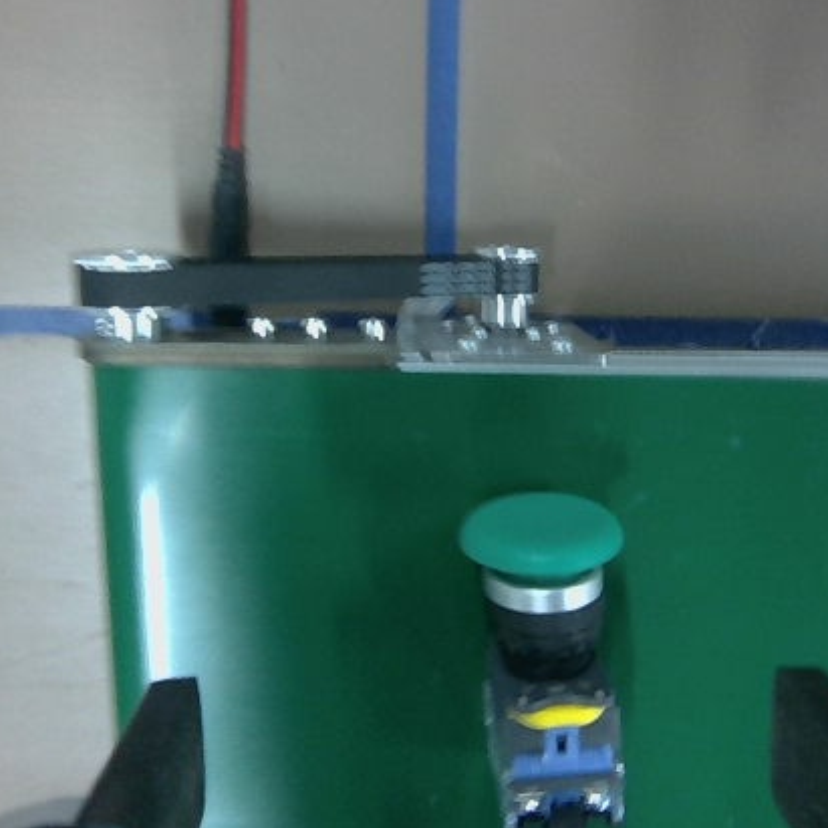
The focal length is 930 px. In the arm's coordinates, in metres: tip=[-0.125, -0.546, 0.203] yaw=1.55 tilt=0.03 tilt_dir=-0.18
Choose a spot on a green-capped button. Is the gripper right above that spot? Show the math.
Green-capped button: pixel (542, 536)
Where the gripper would land: (457, 527)
Error right in the picture ≈ 0.022 m
Error up in the picture ≈ -0.002 m
Picture right, in the arm's axes = (cos(yaw), sin(yaw)) = (cos(1.55), sin(1.55)) = (0.021, 1.000)
Picture up, in the arm's axes = (-sin(yaw), cos(yaw)) = (-1.000, 0.021)
Move = error right · picture right + error up · picture up = 0.022 · (0.021, 1.000) + (-0.002) · (-1.000, 0.021) = (0.002, 0.022) m
Goal = tip + move = (-0.125, -0.546) + (0.002, 0.022) = (-0.123, -0.524) m
Length of the move = √(0.002² + 0.022²) = 0.022 m
Lined up (within 0.02 m)? 0.022 ≥ 0.02, so no
